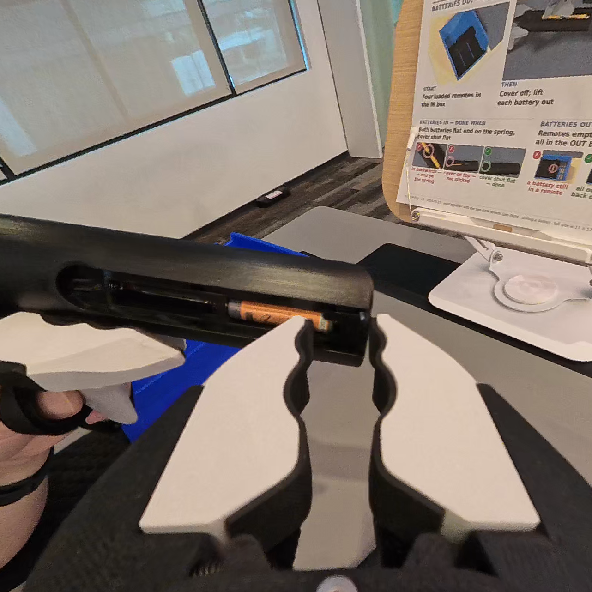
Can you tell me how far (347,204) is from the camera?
281.6cm

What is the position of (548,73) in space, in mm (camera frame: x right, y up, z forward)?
(211, 181, 307)

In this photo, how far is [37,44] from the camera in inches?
95.57

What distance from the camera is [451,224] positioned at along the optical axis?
1.267ft

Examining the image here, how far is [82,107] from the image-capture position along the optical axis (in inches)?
102.35

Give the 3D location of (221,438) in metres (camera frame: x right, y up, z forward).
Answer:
(-0.015, -0.031, 0.079)

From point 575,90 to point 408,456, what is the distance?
35.9cm

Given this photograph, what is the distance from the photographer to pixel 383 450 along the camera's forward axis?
7.1 cm

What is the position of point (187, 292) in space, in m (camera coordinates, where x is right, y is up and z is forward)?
(-0.042, -0.001, 0.160)

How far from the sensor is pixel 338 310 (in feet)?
0.465

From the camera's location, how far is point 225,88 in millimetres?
3024

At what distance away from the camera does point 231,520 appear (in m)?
0.062

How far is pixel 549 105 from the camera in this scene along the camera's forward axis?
309 millimetres
